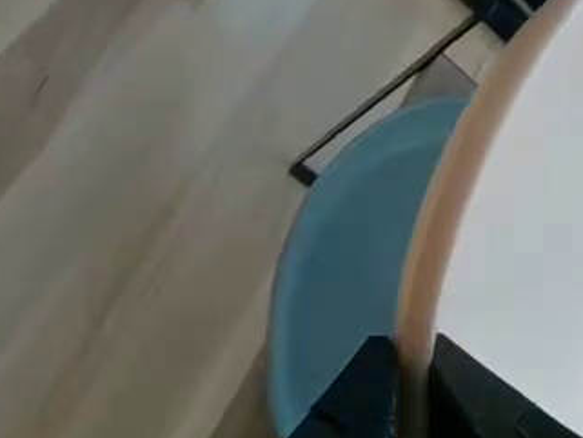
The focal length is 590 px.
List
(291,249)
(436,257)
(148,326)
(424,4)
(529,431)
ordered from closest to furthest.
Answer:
1. (529,431)
2. (436,257)
3. (291,249)
4. (148,326)
5. (424,4)

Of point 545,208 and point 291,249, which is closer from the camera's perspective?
point 545,208

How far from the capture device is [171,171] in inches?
13.44

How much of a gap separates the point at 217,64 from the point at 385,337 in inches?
11.71

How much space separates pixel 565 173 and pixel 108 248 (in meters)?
0.248

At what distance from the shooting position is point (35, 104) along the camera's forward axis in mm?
322

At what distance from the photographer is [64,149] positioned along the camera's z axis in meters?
0.321

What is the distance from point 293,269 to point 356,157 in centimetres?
4.1

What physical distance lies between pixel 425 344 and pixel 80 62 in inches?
11.67

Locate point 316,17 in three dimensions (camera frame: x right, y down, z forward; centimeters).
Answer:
(1.9, -13.6, 41.0)

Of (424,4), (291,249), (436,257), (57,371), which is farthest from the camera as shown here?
(424,4)

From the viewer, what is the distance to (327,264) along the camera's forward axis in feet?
0.614

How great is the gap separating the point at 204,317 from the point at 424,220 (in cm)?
24.6

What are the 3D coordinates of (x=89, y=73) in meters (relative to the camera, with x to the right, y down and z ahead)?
(-0.108, -0.078, 0.337)

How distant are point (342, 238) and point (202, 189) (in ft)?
0.567

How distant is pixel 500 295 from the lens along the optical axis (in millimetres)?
122

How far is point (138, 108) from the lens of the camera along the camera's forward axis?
34.3 cm

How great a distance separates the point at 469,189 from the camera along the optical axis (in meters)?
0.096

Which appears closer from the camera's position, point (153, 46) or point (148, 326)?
point (148, 326)

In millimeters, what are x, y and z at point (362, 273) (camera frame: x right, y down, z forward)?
(24, 18, 192)

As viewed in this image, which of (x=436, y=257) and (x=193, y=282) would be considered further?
(x=193, y=282)

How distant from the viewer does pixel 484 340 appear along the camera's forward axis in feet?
0.396

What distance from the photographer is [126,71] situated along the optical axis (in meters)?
0.346
